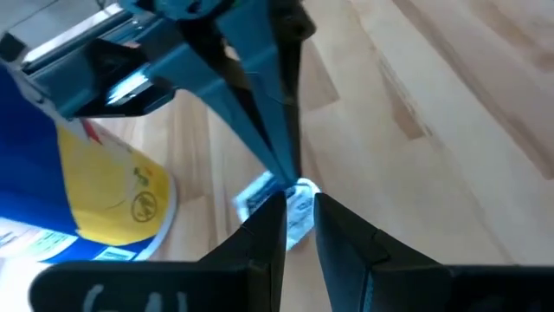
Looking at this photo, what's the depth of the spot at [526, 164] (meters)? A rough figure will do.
Close to 0.17 m.

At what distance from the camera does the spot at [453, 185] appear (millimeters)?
Estimated at 186 mm.

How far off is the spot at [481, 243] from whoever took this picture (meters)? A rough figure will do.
That's 0.16 m.

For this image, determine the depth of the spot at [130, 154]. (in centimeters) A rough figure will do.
Looks like 22 cm.

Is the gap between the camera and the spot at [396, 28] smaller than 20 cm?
no

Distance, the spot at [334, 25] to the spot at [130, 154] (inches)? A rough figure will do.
approx 10 in

